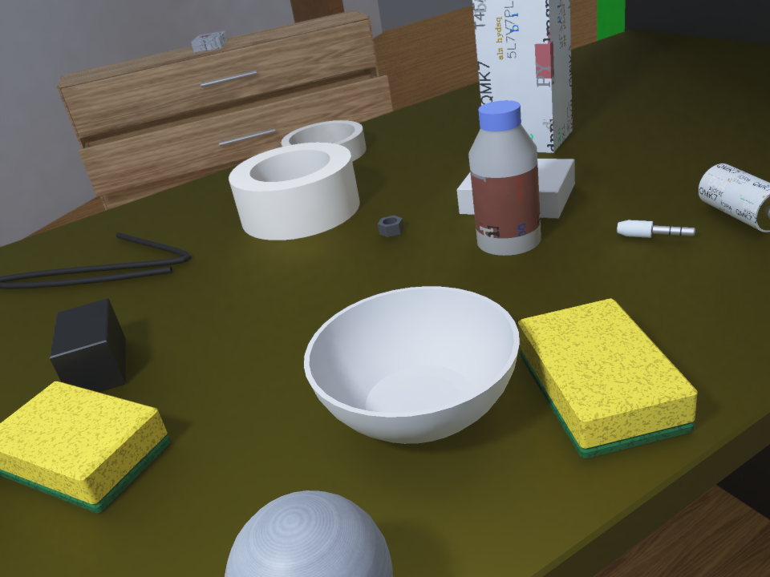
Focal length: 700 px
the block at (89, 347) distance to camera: 45.5 cm
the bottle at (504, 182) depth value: 51.3 cm
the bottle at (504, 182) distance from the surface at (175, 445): 28.8 cm
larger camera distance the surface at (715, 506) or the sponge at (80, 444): The surface at (715, 506)
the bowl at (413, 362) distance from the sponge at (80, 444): 19.5 cm
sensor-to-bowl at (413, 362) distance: 43.6 cm
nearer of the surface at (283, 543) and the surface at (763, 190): The surface at (283, 543)
